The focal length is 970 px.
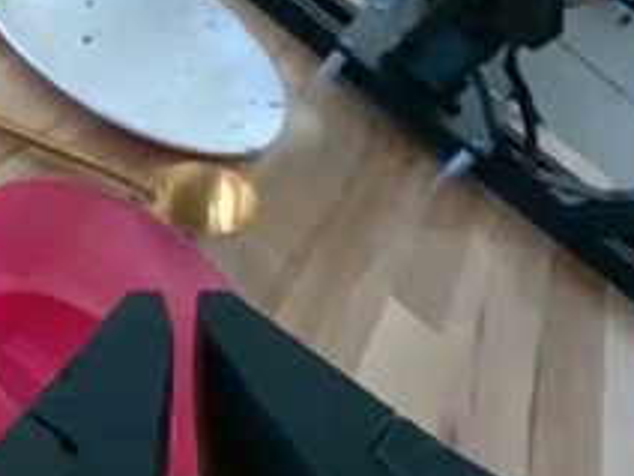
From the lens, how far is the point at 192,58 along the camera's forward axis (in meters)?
0.577

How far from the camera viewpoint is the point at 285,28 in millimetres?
704

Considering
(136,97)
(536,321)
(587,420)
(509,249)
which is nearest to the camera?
(136,97)

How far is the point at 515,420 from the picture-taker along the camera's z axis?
0.521 m

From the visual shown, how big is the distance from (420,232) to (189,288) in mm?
262

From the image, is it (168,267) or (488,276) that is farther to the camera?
(488,276)

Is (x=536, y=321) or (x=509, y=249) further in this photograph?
(x=509, y=249)

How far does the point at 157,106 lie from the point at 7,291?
7.26 inches

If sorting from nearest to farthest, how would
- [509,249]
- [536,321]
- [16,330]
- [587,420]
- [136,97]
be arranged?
[16,330], [136,97], [587,420], [536,321], [509,249]

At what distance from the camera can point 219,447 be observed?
9.2cm

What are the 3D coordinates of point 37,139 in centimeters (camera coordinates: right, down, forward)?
(-12.7, -4.5, 42.6)

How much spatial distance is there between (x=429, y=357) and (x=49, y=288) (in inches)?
8.57

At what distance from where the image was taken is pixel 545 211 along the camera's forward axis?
0.715m

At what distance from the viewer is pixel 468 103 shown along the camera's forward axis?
2.379ft

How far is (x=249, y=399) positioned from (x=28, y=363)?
276 millimetres

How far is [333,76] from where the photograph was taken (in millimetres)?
691

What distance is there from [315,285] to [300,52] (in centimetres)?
24.8

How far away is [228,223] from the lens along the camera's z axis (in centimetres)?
47.0

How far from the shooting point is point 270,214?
1.683ft

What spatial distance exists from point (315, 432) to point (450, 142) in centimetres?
63.6

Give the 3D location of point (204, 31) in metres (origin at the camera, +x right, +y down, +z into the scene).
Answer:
(-0.072, -0.131, 0.609)

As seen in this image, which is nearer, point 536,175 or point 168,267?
point 168,267

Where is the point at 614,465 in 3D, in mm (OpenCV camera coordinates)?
(148, 116, 551)
